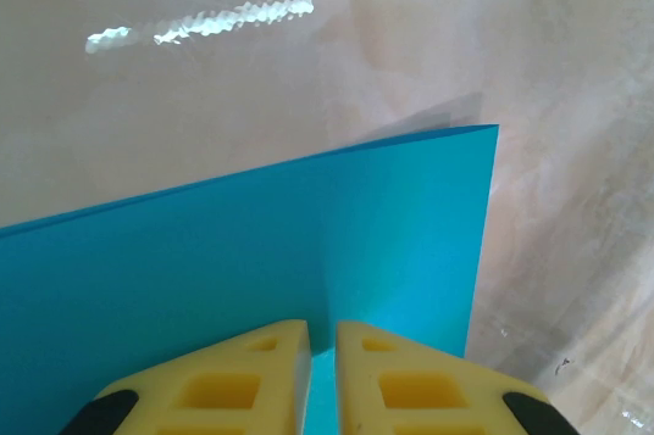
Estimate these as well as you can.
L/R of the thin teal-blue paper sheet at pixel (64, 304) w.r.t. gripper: left
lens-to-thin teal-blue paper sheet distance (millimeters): 65
